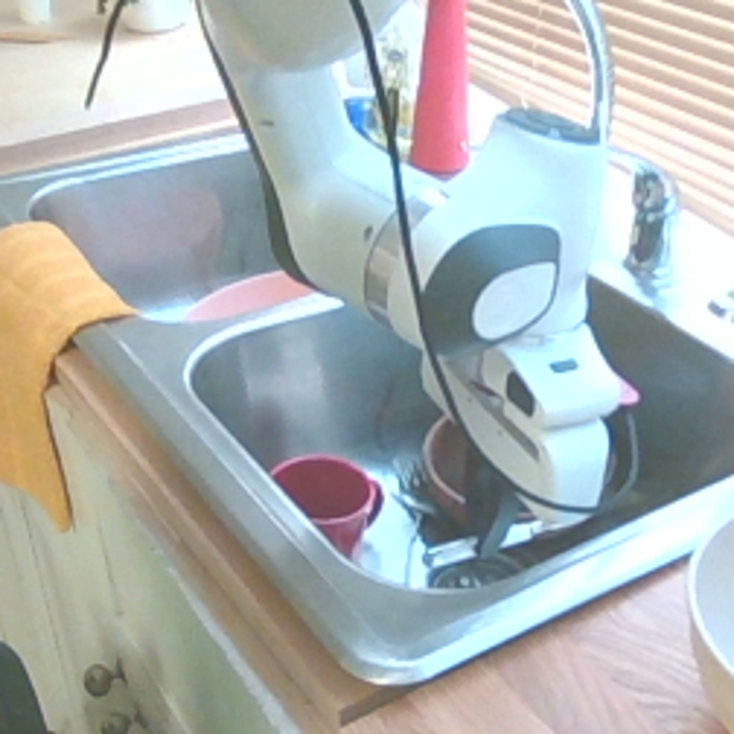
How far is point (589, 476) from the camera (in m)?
0.766
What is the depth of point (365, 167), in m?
0.701
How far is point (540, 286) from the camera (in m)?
0.686
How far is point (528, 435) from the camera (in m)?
0.787
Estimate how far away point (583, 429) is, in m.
0.756
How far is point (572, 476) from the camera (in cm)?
75.9
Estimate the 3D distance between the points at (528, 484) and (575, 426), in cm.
6.3
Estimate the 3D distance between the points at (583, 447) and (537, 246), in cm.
14.8
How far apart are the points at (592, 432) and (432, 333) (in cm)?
15.2
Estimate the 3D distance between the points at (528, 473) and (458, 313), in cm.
17.3
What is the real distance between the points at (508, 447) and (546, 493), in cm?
5.3
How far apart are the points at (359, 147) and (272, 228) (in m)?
0.075
